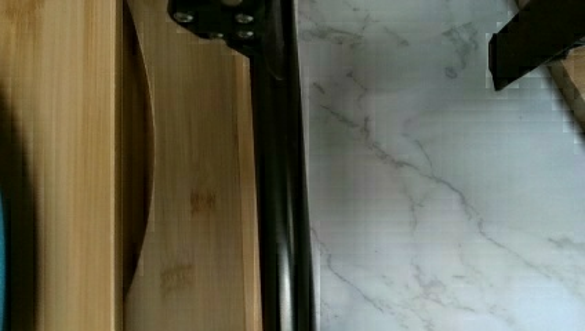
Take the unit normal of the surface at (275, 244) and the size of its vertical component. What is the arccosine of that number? 1 deg
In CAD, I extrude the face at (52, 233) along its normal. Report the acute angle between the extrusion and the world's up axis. 3 deg
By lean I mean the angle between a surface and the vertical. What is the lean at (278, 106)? 67 deg
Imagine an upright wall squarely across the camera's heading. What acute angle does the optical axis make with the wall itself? 22 deg
